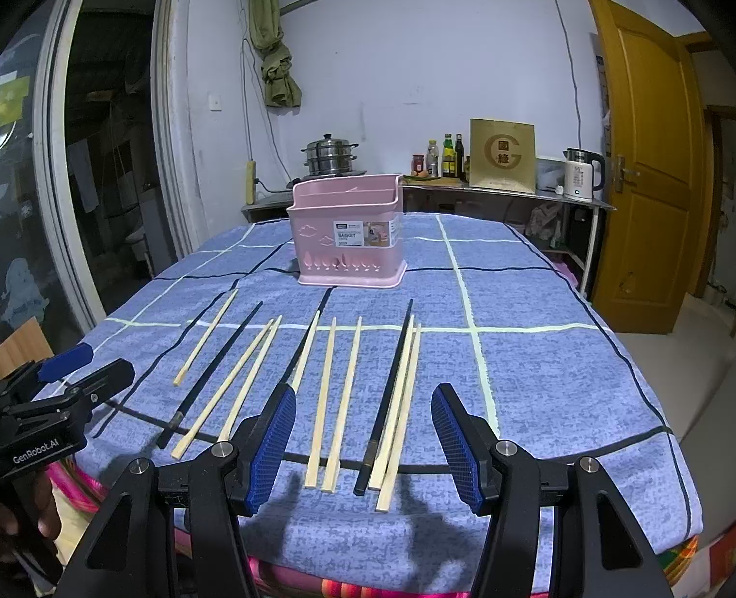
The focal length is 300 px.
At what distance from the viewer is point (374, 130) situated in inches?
61.16

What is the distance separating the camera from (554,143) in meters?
1.29

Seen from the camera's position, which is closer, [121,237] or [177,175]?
[177,175]

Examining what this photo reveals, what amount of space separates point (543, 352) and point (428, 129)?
1605 mm

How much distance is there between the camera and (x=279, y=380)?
0.800ft

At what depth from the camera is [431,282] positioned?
38.2cm

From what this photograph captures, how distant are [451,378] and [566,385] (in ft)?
0.34

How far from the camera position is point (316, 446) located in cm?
18.0

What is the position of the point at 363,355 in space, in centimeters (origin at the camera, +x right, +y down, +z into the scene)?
(-0.4, 5.1, 26.8)

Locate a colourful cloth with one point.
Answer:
[344, 591]

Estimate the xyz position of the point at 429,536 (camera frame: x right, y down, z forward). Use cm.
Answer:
(3.1, 11.3, 10.7)

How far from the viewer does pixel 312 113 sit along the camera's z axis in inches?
61.78

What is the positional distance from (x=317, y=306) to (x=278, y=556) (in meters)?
0.28

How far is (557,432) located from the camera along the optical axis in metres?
0.17

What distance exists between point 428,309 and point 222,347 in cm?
23.0

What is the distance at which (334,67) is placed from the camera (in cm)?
139.7

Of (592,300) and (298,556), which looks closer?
(298,556)

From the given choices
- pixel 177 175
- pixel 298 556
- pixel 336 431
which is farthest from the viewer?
pixel 177 175
